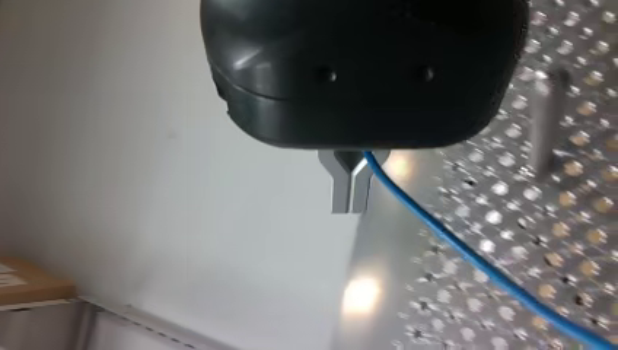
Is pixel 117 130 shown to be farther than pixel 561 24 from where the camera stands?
Yes

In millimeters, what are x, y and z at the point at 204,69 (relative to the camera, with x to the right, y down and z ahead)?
(-327, -357, 1327)

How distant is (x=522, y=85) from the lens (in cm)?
30.1

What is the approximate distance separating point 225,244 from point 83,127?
73.4cm

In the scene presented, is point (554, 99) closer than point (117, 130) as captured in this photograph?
Yes

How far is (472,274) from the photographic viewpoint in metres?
0.297

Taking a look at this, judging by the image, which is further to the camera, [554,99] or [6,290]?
[6,290]

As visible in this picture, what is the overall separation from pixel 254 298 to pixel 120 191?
1.958ft

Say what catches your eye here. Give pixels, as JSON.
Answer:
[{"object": "cable", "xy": [454, 241]}]

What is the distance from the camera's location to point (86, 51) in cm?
158.2

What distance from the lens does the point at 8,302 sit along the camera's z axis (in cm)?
116.2

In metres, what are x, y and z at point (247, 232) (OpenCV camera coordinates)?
(-0.179, 0.117, 1.185)

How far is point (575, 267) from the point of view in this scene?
0.273 metres

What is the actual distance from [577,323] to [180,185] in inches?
46.49

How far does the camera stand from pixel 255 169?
1.202 meters

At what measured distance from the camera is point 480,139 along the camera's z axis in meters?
0.307

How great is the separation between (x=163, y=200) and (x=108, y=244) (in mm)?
249

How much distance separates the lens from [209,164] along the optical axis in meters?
1.272
